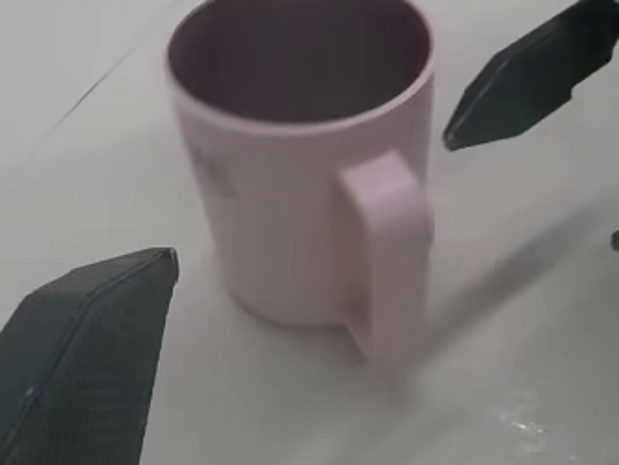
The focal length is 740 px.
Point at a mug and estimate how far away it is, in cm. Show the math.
Position in the image: (315, 183)
Endpoints: (194, 167), (424, 167)
Apparent span = 424 − 194 = 230 px
Real span ≈ 7.1 cm
Distance from the camera = focal length × real span ÷ apparent span = 740 × 7.1 ÷ 230 = 22.8 cm
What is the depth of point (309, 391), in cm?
24.7
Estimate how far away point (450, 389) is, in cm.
24.4
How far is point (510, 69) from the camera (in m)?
0.228
